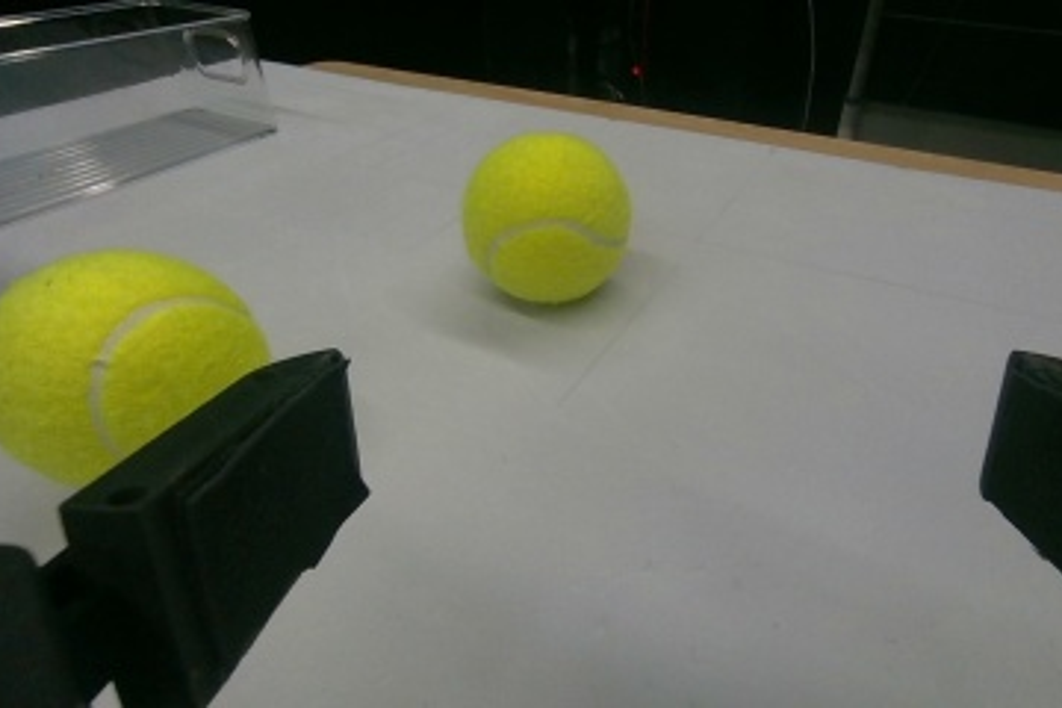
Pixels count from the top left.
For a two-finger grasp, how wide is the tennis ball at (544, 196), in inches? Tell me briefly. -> I'd estimate 2.4 inches.
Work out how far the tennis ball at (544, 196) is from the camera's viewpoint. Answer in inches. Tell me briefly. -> Its depth is about 8.8 inches.
